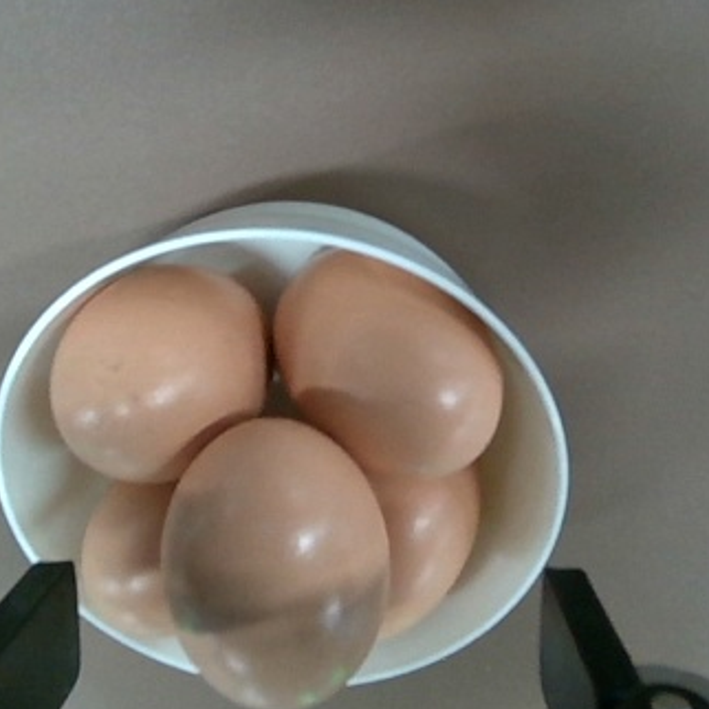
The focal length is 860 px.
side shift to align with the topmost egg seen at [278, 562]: 0.6cm left.
